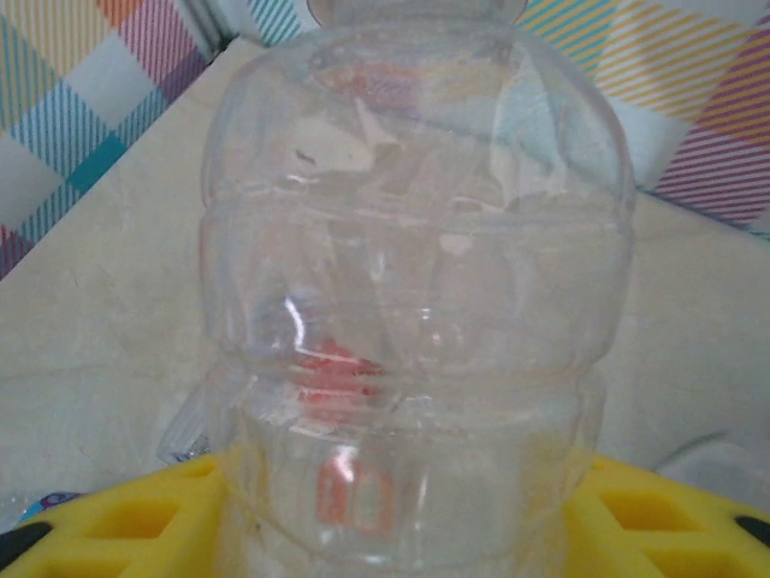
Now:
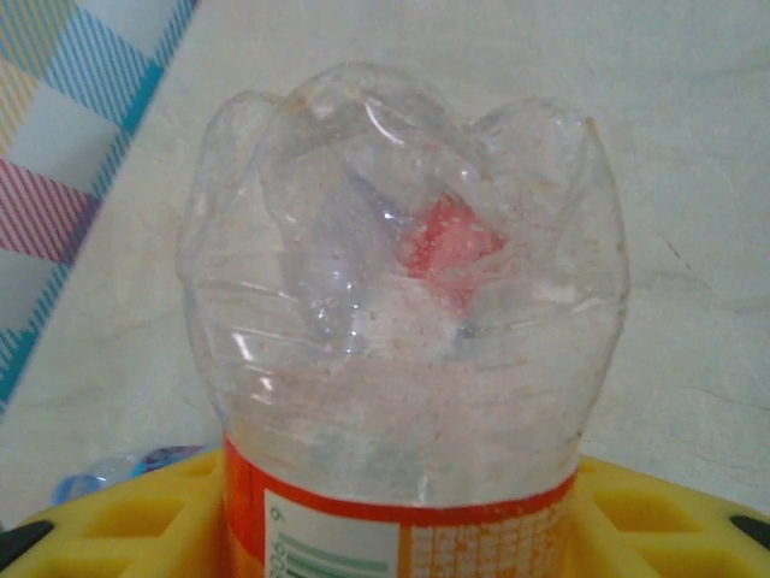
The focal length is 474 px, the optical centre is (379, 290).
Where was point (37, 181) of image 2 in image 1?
out of view
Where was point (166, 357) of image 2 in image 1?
[70, 406]
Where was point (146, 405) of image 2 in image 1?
[37, 448]
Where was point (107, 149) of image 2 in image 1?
[47, 197]
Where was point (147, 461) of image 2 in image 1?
[41, 502]
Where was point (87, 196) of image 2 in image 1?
[13, 234]
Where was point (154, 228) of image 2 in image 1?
[84, 286]
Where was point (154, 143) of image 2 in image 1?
[100, 210]
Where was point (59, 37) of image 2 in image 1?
[36, 102]
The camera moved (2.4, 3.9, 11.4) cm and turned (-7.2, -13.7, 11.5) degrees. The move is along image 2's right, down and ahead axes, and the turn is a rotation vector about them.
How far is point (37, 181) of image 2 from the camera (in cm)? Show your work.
Match in image 1: out of view, so can't triangulate
Depth ≈ 50.0 cm
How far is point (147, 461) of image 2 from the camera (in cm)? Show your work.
Match in image 1: (41, 502)
Lens distortion: small
Corrected for the turn = (41, 502) rotated by (7.2, 13.7, -11.5) degrees = (234, 457)
Shift in x = 234 − 147 = 87 px
Pixels from centre = 234 − 379 = -145 px
Depth = (focal length × move right − pixels from centre × move ahead) ÷ shift = (474 × 2.4 − (-145) × 11.4) ÷ 87 = (1137.6 − (-1653)) ÷ 87 = 2790.6 ÷ 87 = 32.1 cm
